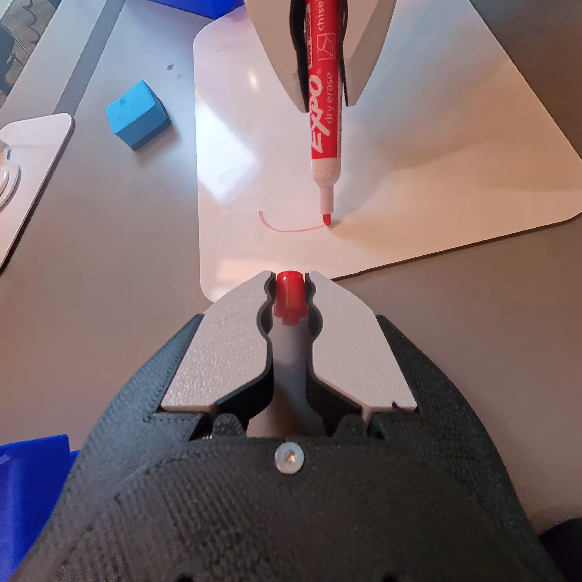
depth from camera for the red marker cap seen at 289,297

126 millimetres

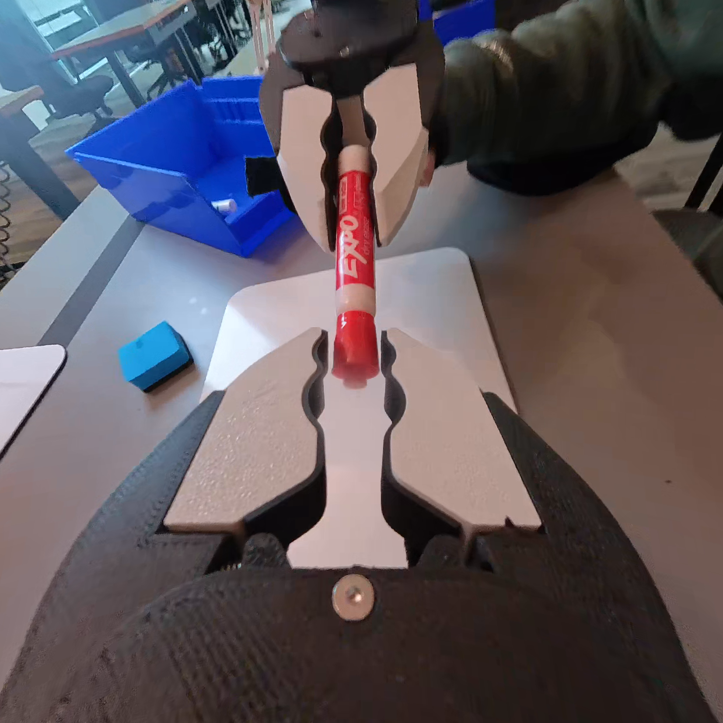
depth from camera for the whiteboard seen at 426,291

297 millimetres

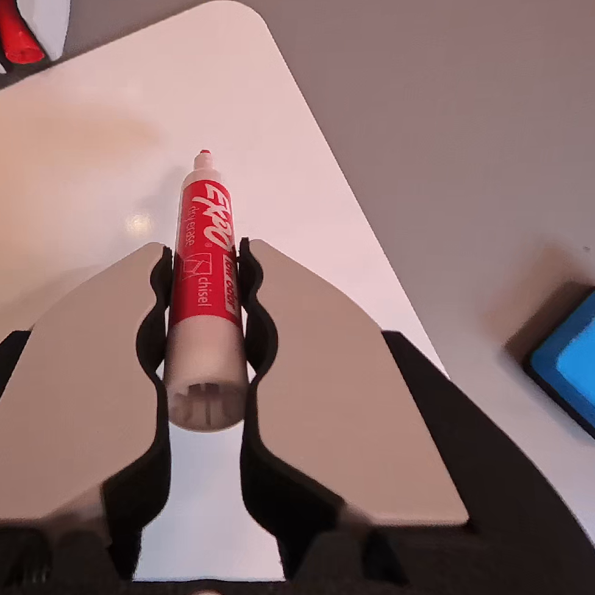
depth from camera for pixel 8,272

187 millimetres

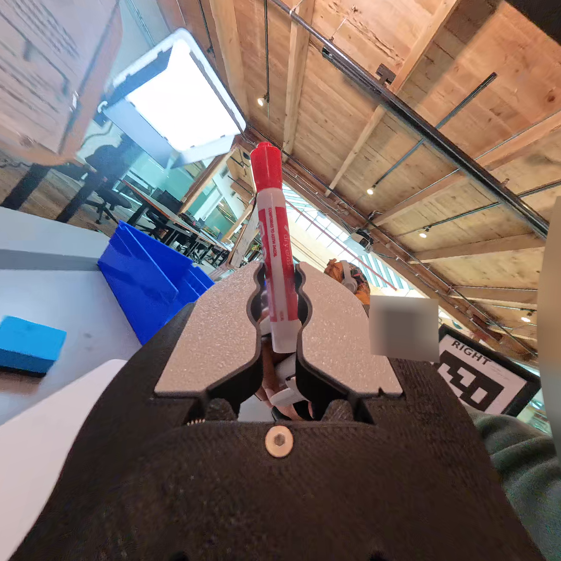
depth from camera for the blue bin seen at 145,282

393 millimetres

